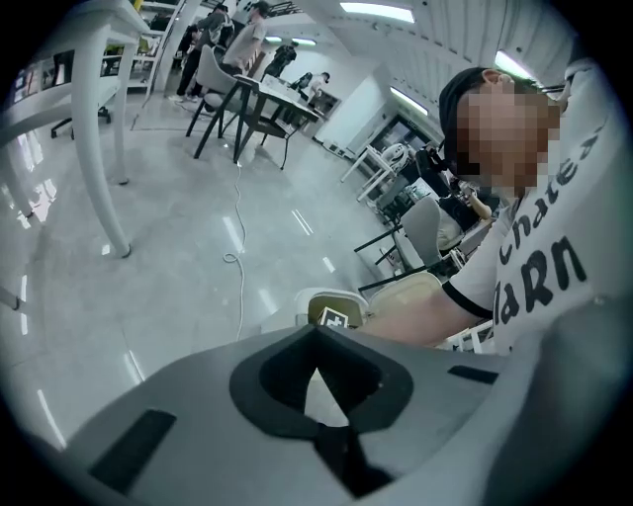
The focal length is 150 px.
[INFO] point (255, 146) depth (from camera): 149.7 cm
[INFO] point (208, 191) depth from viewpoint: 80.4 cm
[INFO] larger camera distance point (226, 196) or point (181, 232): Point (226, 196)
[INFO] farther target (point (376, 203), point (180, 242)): Point (376, 203)
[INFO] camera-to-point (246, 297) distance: 64.1 cm
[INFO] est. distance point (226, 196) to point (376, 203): 273.0 cm
